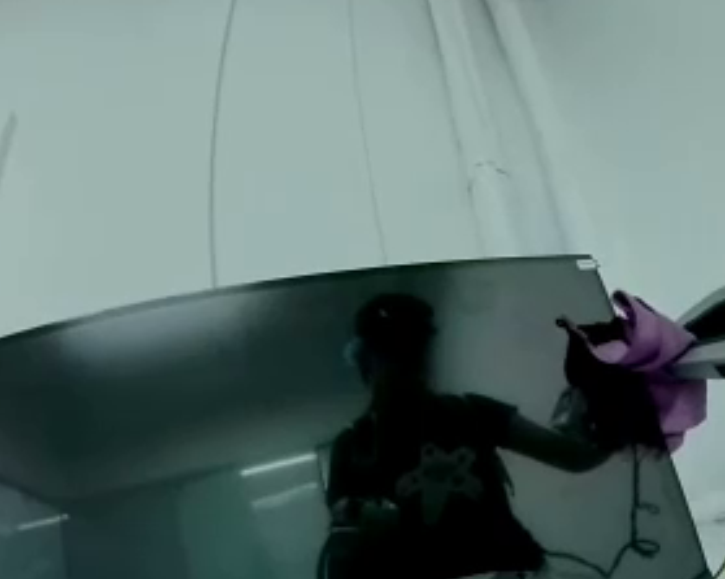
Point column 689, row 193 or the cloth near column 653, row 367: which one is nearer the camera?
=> cloth near column 653, row 367
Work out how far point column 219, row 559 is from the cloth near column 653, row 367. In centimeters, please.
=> 38
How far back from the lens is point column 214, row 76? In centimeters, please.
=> 92
